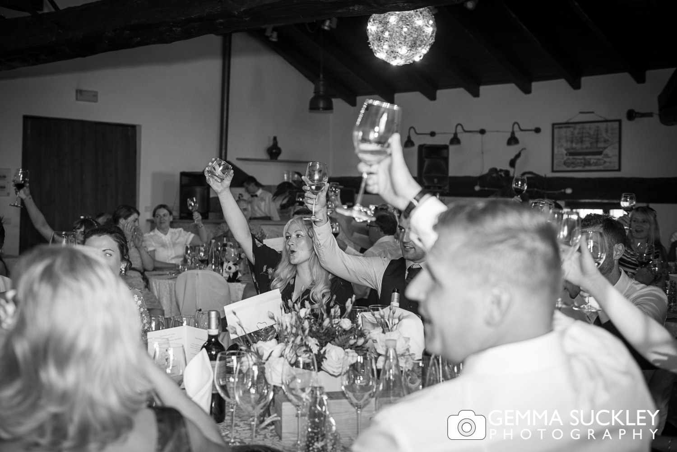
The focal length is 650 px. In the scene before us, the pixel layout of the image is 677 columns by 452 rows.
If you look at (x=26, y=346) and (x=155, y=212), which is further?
(x=155, y=212)

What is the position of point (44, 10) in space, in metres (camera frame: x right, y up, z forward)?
(-3.83, 2.81, 8.51)

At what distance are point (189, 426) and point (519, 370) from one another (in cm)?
61

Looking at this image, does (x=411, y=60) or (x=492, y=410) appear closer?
(x=492, y=410)

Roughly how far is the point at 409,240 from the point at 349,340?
3.94 feet

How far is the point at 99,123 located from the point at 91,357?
31.0 ft

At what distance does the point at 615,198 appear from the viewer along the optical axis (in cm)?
977

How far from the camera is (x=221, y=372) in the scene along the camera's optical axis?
5.80 feet

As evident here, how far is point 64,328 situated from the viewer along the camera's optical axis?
107 cm

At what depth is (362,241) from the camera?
7727 mm

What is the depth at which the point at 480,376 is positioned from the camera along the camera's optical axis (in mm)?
1099

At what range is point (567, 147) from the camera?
33.8 feet

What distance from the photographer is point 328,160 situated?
42.1ft

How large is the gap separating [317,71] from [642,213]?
24.3 ft

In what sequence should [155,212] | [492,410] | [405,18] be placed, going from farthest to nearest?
[155,212] > [405,18] > [492,410]

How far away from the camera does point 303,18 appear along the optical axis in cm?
495

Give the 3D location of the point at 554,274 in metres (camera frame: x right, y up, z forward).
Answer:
(0.37, -0.08, 1.13)

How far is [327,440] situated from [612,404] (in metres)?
0.71

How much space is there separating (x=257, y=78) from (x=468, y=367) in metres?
11.0

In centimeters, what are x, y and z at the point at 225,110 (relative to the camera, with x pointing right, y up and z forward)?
(-190, 194, 1102)

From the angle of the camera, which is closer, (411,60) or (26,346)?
(26,346)

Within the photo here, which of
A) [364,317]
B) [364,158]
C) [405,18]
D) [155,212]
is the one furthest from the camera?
[155,212]

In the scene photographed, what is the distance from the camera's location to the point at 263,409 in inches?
68.0
